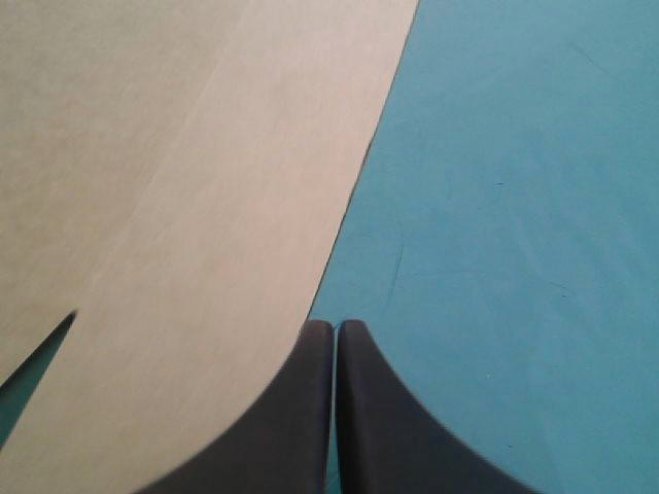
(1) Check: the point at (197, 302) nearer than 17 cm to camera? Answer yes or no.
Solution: No
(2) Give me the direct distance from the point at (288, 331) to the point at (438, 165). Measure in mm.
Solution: 117 mm
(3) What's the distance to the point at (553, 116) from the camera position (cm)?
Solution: 28.2 cm
